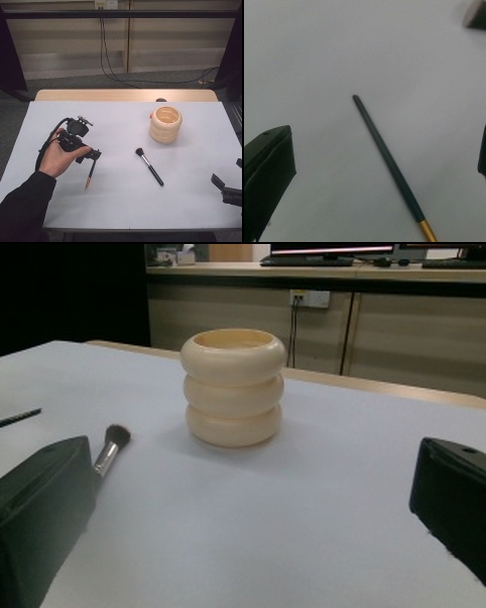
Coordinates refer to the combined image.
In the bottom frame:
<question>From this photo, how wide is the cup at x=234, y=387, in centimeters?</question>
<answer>10 centimeters</answer>
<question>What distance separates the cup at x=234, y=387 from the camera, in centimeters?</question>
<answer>30 centimeters</answer>
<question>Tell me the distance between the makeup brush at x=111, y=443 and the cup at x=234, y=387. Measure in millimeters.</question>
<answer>132 millimeters</answer>
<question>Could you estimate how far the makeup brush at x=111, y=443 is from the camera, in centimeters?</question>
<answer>32 centimeters</answer>
